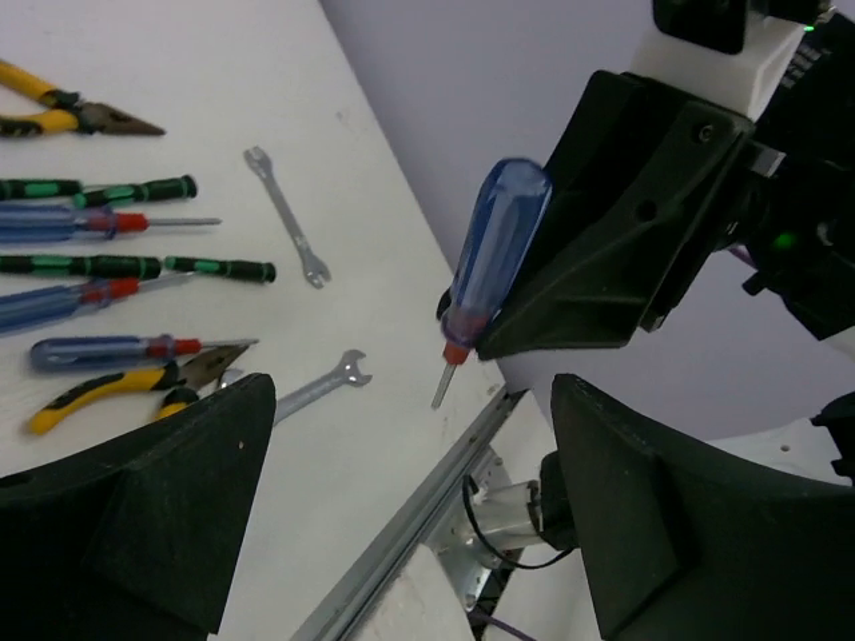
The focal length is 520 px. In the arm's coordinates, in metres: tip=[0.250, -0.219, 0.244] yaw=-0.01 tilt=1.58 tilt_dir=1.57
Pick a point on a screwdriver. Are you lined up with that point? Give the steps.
Screwdriver: at (493, 254)
Where the gripper would land if it went straight down: (36, 552)
Gap right in the image: about 0.000 m
Gap up in the image: about 0.033 m
Image right, in the arm's axes = (cos(yaw), sin(yaw)) = (cos(-0.01), sin(-0.01)) = (1.000, -0.010)
Image up, in the arm's axes = (-sin(yaw), cos(yaw)) = (0.010, 1.000)
Move = gap right * image right + gap up * image up = 0.000 * (1.000, -0.010) + 0.033 * (0.010, 1.000) = (0.000, 0.033) m
New position = tip + move = (0.250, -0.219) + (0.000, 0.033) = (0.250, -0.186) m
Distance to move = sqrt(0.000^2 + 0.033^2) = 0.033 m
Lined up (within 0.02 m)? 0.033 >= 0.02, so no
